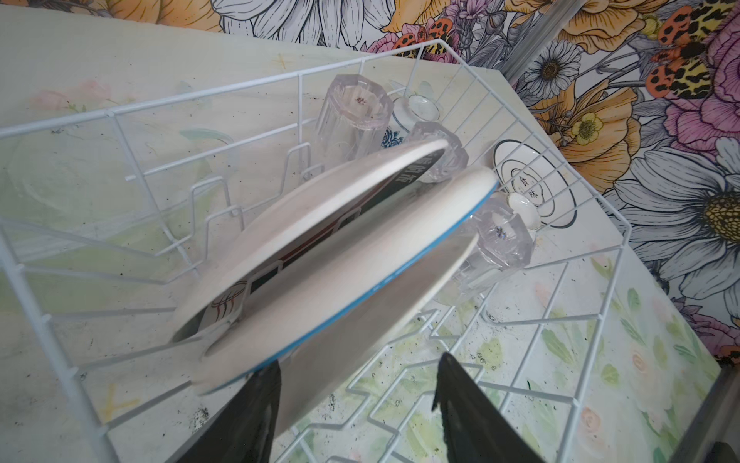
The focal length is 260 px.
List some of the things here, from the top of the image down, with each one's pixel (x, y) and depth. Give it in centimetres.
1. clear glass cup: [353, 119], 23.7 cm
2. white plate: [511, 175], 47.6 cm
3. clear glass cup: [505, 245], 22.7 cm

